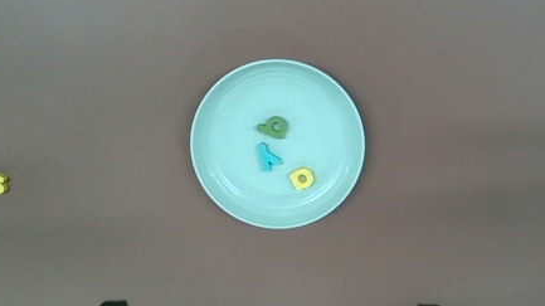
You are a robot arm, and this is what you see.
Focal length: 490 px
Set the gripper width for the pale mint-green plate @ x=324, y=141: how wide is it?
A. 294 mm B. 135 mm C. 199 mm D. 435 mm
C. 199 mm
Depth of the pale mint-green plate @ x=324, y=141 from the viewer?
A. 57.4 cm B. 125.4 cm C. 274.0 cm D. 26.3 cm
A. 57.4 cm
